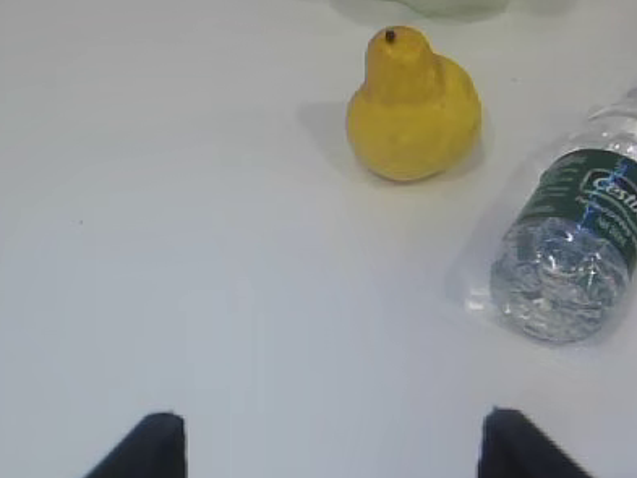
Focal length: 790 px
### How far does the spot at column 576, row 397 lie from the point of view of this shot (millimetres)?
373 mm

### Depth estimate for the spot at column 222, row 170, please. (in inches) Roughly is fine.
18 in

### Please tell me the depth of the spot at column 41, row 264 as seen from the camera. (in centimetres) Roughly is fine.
43 cm

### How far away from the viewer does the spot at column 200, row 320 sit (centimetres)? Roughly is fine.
40 cm

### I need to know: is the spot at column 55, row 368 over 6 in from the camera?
yep

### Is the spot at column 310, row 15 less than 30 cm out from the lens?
nope

